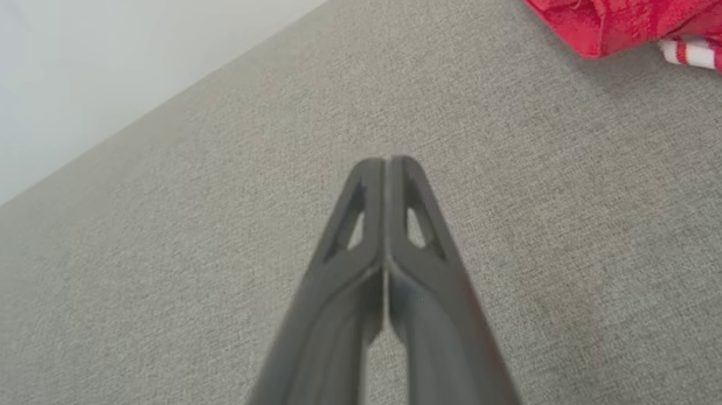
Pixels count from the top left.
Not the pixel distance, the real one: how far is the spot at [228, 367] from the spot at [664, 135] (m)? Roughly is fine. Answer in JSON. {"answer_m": 0.20}
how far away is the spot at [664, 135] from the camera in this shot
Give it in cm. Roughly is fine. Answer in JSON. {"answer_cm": 19}
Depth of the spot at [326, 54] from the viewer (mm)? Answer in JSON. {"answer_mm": 376}
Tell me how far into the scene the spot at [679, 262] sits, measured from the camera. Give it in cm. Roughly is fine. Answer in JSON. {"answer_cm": 17}
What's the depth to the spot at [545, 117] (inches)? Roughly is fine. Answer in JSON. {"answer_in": 9}
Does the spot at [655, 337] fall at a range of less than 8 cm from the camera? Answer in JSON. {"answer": false}
